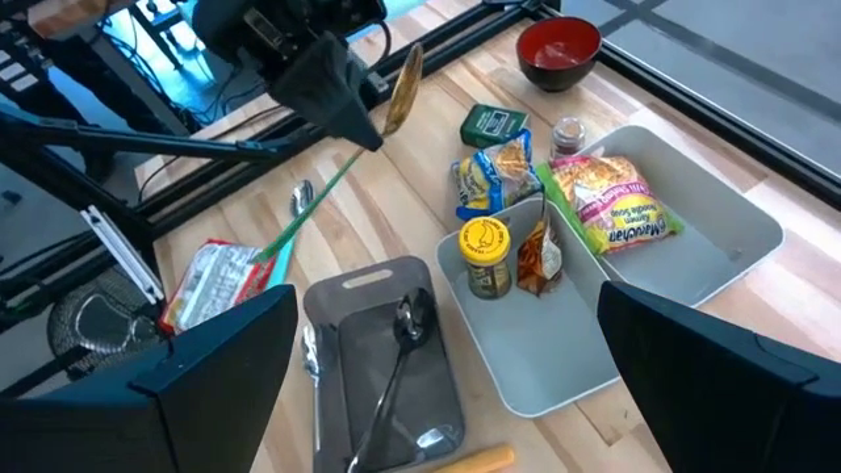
Input: Suppose the picture is reflected across a vertical line. Would the spoon near 409,327 then sit to the right or left of the orange packet near 538,258?
A. left
B. right
Output: B. right
Input: To move the view from the spoon near 409,327 over to the orange packet near 538,258, should the camera pan right or left?
A. left
B. right
Output: B. right
